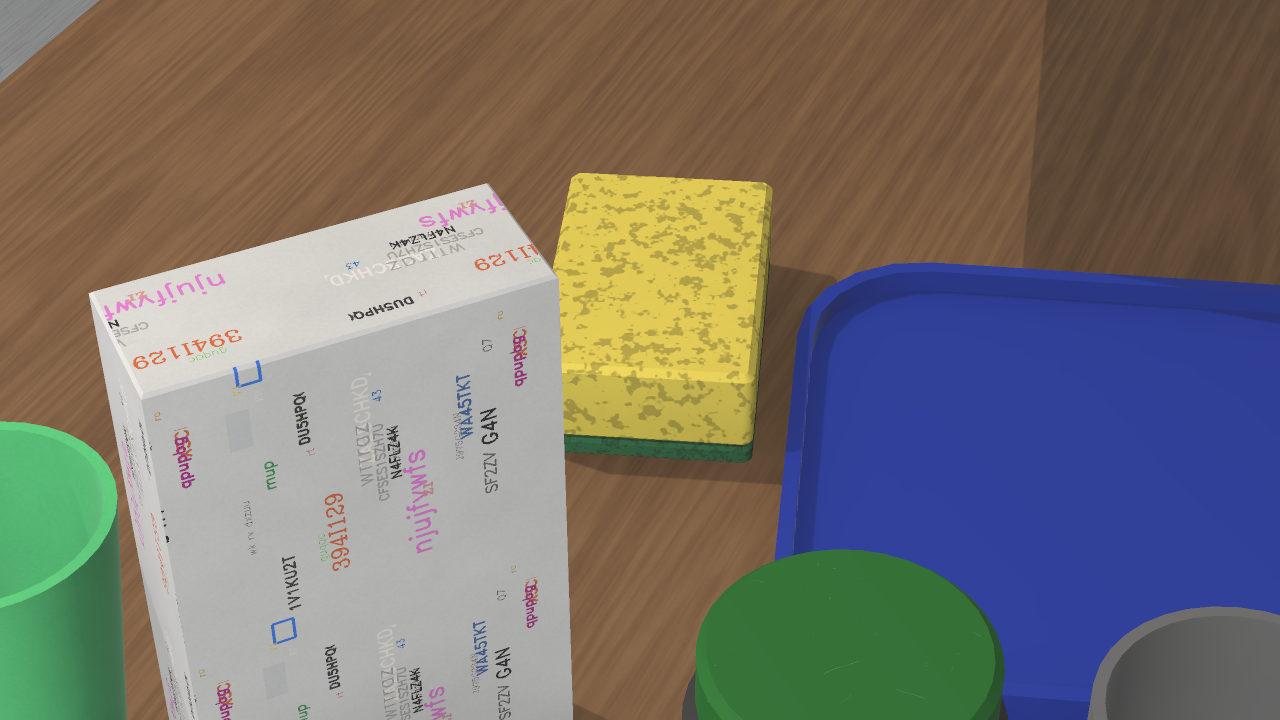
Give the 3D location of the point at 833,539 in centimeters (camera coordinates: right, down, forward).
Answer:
(5.5, 5.1, 68.5)

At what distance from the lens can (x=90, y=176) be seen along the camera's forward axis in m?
0.83

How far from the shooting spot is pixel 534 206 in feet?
2.67

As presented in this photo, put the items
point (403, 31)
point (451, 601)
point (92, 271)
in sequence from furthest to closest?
point (403, 31)
point (92, 271)
point (451, 601)

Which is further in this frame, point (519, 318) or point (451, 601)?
point (451, 601)

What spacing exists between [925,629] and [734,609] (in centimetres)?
3.7

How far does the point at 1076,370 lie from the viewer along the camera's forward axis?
2.436 ft

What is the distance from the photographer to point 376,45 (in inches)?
35.16

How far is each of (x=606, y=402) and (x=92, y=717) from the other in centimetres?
18.5

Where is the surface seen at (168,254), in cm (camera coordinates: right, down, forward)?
(-15.5, -3.5, 79.5)

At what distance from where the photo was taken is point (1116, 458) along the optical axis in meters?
0.71

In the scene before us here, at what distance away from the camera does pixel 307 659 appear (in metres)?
0.56

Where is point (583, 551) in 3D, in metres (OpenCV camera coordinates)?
(-0.016, 0.054, 0.687)

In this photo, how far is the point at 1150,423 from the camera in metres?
0.72

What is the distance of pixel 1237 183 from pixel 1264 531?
6.92 inches

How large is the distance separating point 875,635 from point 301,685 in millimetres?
154

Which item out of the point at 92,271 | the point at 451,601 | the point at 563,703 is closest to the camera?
the point at 451,601

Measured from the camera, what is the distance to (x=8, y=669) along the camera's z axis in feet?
1.83

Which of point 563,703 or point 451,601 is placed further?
point 563,703

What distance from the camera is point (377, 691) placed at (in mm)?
571

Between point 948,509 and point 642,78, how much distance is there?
0.25 meters

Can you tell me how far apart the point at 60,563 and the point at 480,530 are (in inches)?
4.80
